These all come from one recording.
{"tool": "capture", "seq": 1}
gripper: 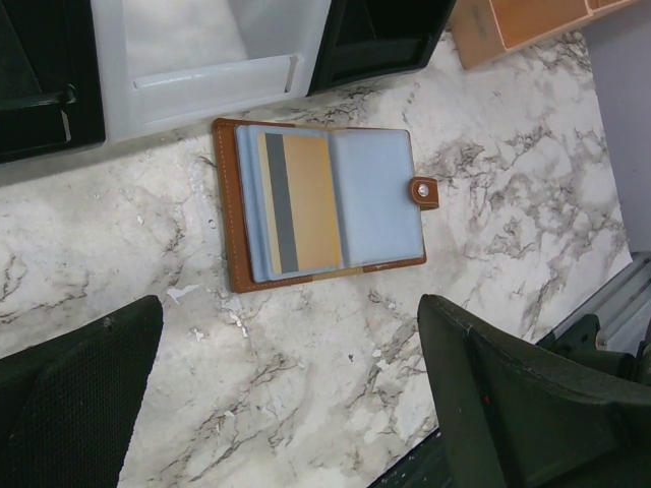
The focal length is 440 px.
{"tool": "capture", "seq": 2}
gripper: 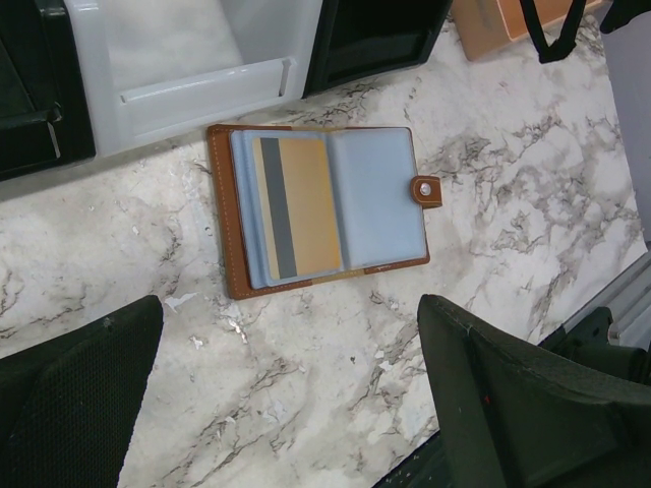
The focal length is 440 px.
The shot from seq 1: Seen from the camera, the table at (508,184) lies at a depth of 45.2 centimeters.
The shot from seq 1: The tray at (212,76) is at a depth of 21.6 centimeters.
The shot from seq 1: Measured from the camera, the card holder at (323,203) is 29.0 centimeters away.
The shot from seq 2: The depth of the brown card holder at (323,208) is 28.7 centimeters.
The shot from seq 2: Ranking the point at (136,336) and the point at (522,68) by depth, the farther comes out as the point at (522,68).
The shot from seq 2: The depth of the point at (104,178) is 22.3 centimeters.
